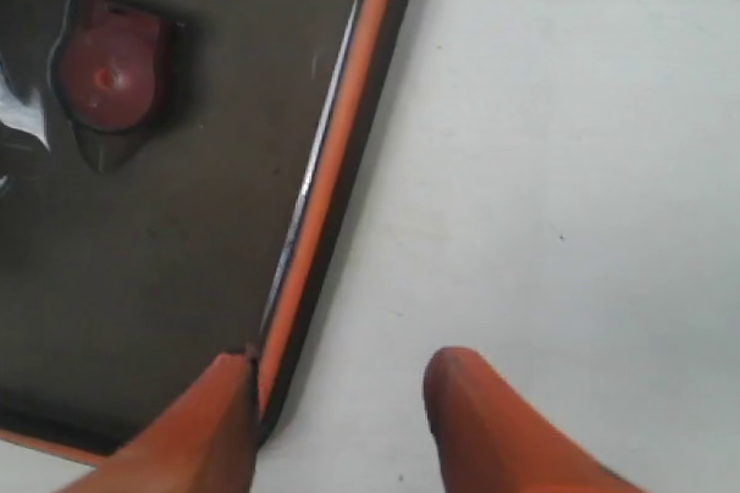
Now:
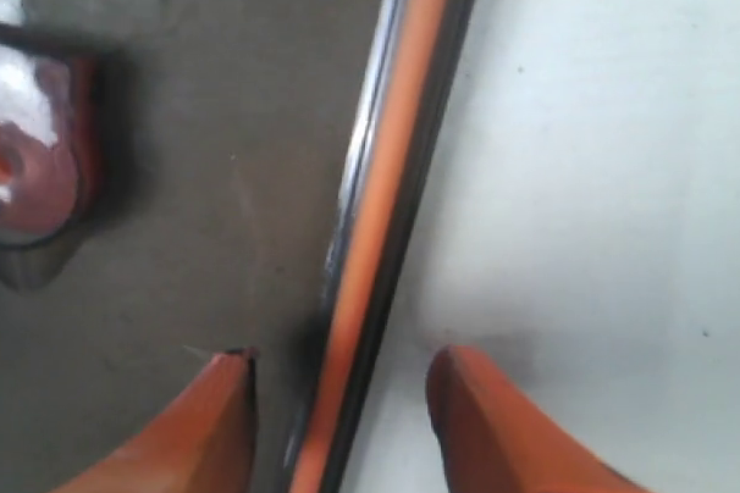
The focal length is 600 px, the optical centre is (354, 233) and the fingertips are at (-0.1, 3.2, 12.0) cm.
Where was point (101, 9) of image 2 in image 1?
out of view
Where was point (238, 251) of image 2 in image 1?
[251, 157]
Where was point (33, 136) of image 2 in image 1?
[130, 61]
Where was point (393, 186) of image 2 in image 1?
[354, 109]
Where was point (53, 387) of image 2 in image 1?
[109, 249]
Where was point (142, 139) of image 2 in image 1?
[197, 73]
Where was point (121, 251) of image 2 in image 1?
[173, 150]
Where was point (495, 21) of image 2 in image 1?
[425, 12]
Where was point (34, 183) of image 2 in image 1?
[125, 92]
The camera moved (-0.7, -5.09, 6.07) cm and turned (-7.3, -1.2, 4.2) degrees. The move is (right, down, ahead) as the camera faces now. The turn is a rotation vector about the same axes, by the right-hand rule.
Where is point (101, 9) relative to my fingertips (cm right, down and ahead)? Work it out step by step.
Match in image 1: out of view, so can't triangulate
Depth ≈ 11.2 cm
Right of the camera = (x − centre x) × depth ÷ focal length = (101 − 354) × 11.2 ÷ 600 = -4.7 cm
Down from the camera = (y − centre y) × depth ÷ focal length = (9 − 233) × 11.2 ÷ 600 = -4.2 cm
Offset = (right, down, depth) − fingertips = (-4.7, -4.2, 11.2) − (-0.1, 3.2, 12.0) = (-4.6, -7.4, -0.8) cm
Would the fingertips close on that exact spot? no
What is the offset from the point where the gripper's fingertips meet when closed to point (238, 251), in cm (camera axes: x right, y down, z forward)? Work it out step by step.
Match in image 1: (251, 157)
Lens distortion: small
With the camera's turn undone = (251, 157) rotated by (7.3, 1.2, -4.2) degrees = (253, 86)
Disparity in y = 86 − 251 = -165 px
Pixels from centre = 86 − 233 = -147 px
Depth = (focal length × move down − pixels from centre × move ahead) ÷ disparity = (600 × (-5.09) − (-147) × 6.07) ÷ (-165) = (-3054 − (-892.29)) ÷ (-165) = -2161.71 ÷ (-165) = 13.1 cm
Right of the camera = (x − centre x) × depth ÷ focal length = (238 − 354) × 13.1 ÷ 600 = -2.5 cm
Down from the camera = (y − centre y) × depth ÷ focal length = (251 − 233) × 13.1 ÷ 600 = 0.4 cm
Offset = (right, down, depth) − fingertips = (-2.5, 0.4, 13.1) − (-0.1, 3.2, 12.0) = (-2.4, -2.8, 1.1) cm
Would the fingertips close on that exact spot? no
